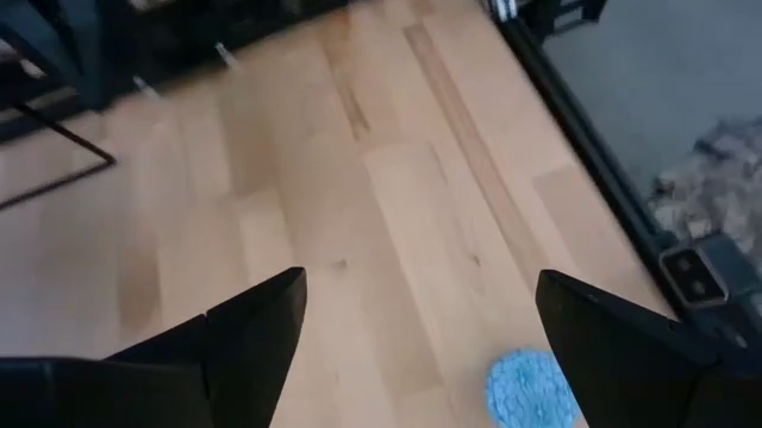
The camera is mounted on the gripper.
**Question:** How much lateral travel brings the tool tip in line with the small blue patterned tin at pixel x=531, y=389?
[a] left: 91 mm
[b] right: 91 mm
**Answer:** b

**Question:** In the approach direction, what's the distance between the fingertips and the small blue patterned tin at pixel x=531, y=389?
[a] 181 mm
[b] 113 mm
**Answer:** b

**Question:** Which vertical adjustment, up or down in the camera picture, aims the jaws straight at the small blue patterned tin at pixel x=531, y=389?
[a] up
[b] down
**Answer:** b

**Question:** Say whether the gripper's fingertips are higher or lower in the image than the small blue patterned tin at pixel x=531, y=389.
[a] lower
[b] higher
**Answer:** b

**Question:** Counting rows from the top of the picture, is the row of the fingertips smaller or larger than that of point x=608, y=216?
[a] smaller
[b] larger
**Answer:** b

